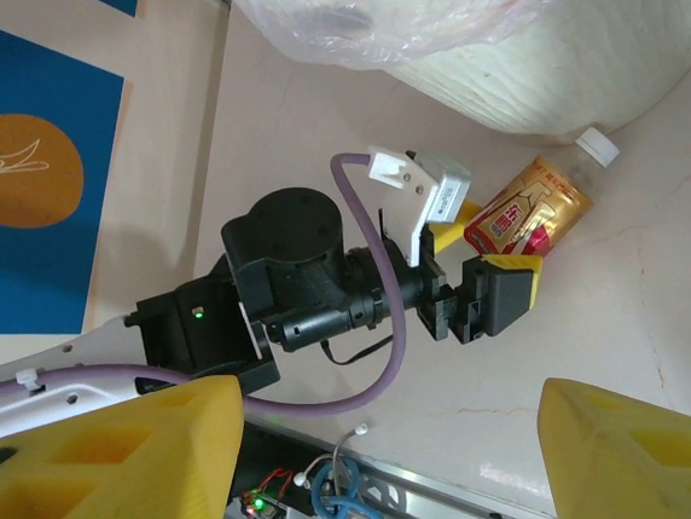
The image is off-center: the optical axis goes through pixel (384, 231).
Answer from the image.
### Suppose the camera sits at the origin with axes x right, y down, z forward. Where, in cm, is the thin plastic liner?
(-1.3, -9.5, 19.8)

